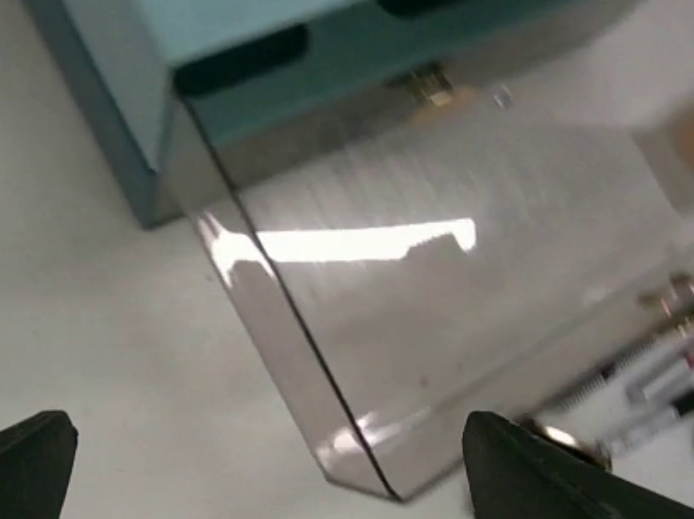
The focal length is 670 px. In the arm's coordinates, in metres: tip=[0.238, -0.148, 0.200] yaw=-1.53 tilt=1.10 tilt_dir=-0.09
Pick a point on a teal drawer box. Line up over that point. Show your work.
Teal drawer box: pixel (256, 28)
Going straight down, the gripper lands at: (197, 459)
Gap right in the picture: about 0.000 m
Gap up in the picture: about 0.120 m
Picture right, in the arm's axes = (cos(yaw), sin(yaw)) = (cos(-1.53), sin(-1.53)) = (0.041, -0.999)
Picture up, in the arm's axes = (-sin(yaw), cos(yaw)) = (0.999, 0.041)
Move = gap right * picture right + gap up * picture up = 0.000 * (0.041, -0.999) + 0.120 * (0.999, 0.041) = (0.120, 0.005) m
New position = tip + move = (0.238, -0.148) + (0.120, 0.005) = (0.358, -0.143) m
Length of the move = sqrt(0.120^2 + 0.005^2) = 0.120 m
Already lined up (within 0.02 m)? 0.120 >= 0.02, so no
